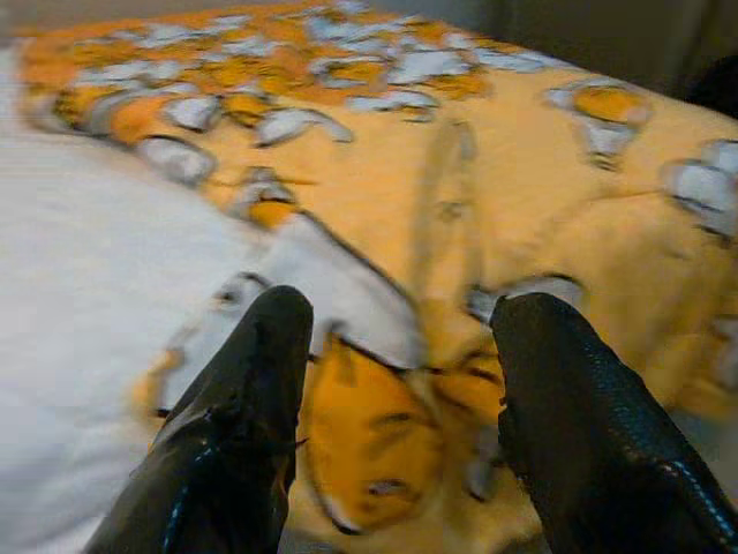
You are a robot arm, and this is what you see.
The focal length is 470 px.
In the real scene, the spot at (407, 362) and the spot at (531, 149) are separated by 36.4cm, point to point.
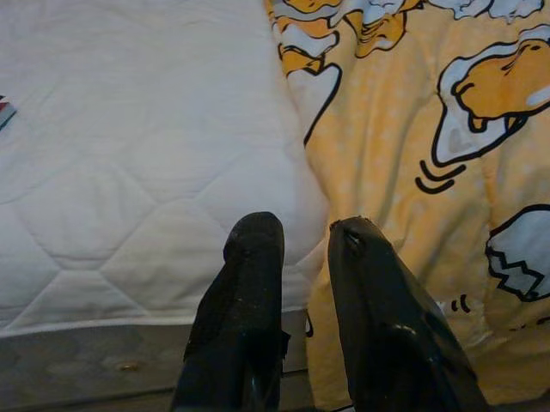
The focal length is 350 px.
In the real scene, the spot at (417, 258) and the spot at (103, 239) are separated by 29.0cm, point to point.
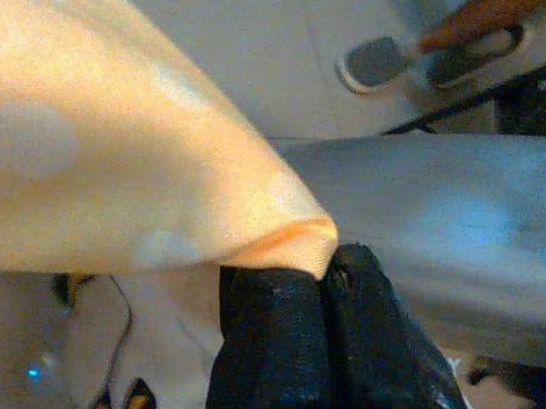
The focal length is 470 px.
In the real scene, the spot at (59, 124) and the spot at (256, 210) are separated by 3.1cm, point to point.
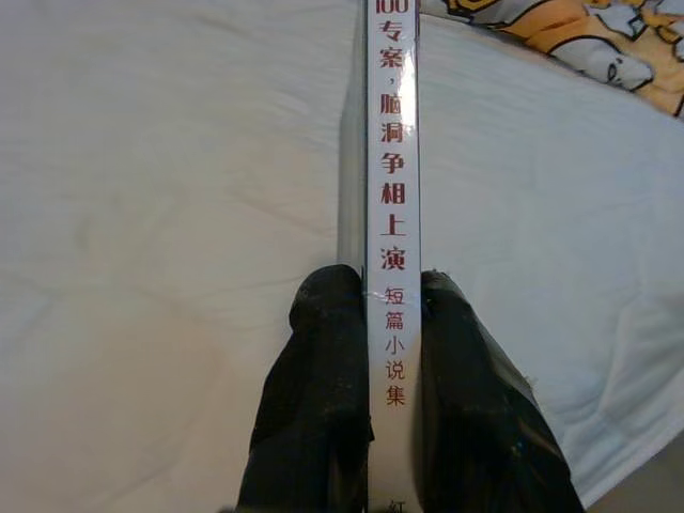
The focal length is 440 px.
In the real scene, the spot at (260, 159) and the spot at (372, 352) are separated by 34.6cm, point to point.
